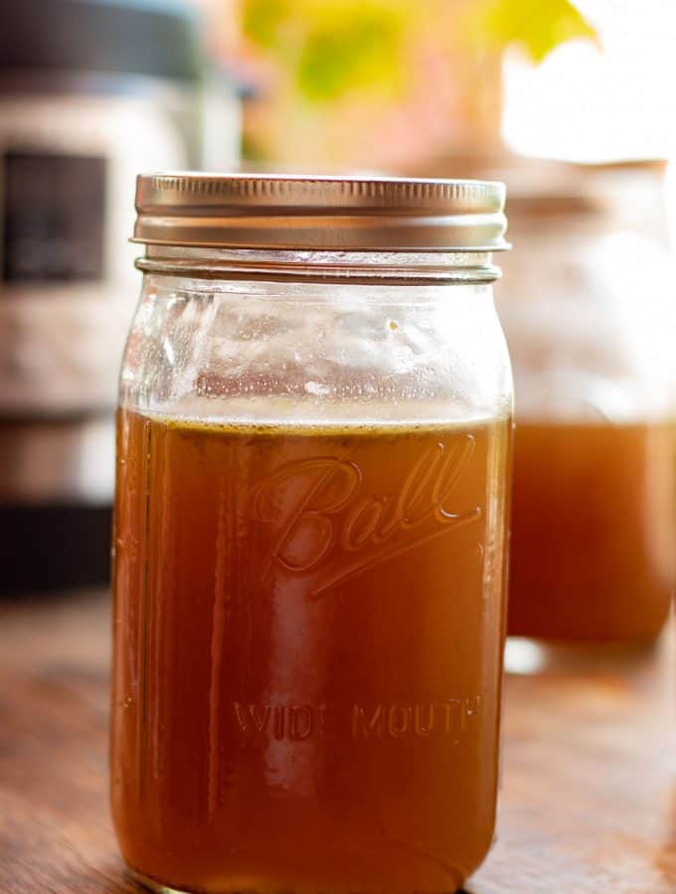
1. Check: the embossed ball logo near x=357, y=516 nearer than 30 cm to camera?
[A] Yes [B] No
[B] No
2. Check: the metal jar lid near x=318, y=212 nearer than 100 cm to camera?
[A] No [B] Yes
[B] Yes
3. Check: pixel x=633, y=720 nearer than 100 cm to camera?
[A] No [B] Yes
[B] Yes
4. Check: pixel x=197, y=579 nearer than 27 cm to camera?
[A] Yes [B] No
[B] No
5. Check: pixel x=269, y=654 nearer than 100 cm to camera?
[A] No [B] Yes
[B] Yes
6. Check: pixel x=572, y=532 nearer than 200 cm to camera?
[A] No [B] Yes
[B] Yes
